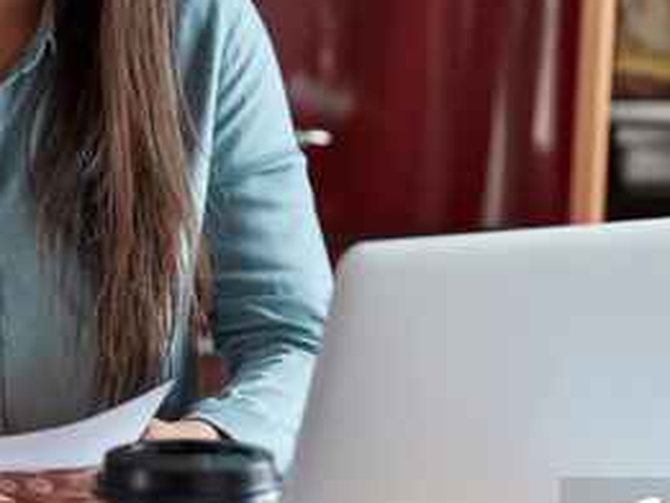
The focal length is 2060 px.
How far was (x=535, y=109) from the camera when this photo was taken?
117 inches

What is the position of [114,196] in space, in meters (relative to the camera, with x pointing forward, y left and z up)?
(1.68, 0.18, 0.04)

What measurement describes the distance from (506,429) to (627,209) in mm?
2580

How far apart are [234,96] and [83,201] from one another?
0.62ft

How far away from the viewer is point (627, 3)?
3.40 metres

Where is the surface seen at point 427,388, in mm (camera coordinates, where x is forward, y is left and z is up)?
(1154, -51, -76)

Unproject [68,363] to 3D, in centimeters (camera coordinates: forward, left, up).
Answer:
(171, 22, -9)

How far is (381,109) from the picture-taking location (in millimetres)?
2924

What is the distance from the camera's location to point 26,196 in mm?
1698

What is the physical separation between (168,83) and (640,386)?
619 mm

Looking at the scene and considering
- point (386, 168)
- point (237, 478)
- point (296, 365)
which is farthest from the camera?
point (386, 168)

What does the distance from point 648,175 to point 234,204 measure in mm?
1769

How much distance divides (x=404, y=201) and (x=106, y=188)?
1.32 m

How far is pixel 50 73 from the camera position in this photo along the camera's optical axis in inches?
68.3

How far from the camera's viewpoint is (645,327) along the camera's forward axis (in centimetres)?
122

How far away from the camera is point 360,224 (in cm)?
296

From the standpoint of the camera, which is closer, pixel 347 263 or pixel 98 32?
pixel 347 263

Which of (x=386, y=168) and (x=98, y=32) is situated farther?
(x=386, y=168)

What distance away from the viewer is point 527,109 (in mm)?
2969

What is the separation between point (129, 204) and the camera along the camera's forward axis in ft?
5.51

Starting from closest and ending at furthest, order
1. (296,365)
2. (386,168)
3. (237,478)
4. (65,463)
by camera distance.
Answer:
(237,478) < (65,463) < (296,365) < (386,168)

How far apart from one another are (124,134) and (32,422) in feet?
0.84

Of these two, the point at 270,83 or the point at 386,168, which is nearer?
the point at 270,83
